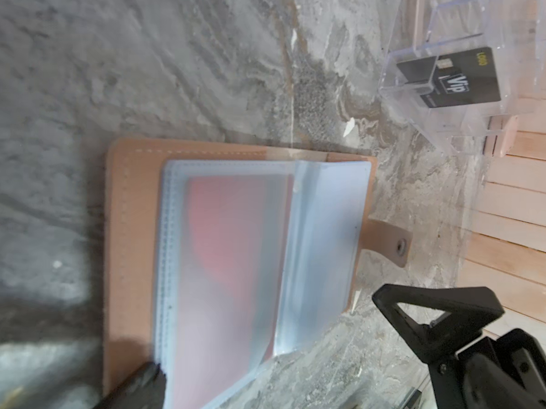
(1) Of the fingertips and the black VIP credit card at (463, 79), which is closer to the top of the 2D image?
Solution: The black VIP credit card at (463, 79).
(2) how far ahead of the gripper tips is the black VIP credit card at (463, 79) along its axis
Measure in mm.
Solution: 156 mm.
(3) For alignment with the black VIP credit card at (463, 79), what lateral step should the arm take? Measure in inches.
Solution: 4.0 in right.
